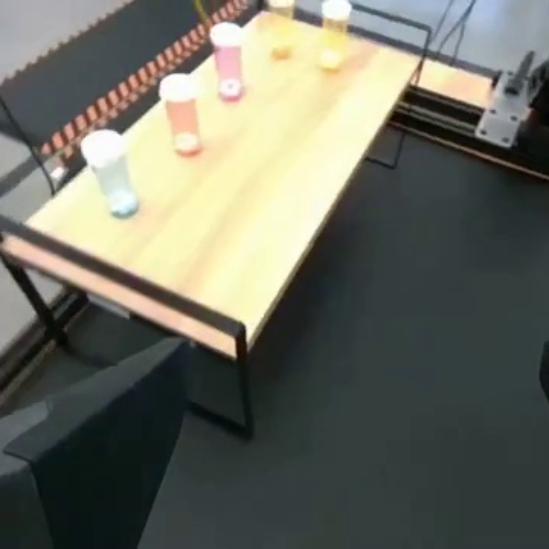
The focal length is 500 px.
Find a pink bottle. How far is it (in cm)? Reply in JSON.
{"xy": [179, 89], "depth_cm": 37.4}
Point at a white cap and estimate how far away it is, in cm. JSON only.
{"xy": [104, 144], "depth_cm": 33.1}
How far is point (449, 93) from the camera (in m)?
0.741
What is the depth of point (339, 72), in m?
0.507
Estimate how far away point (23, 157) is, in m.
1.833
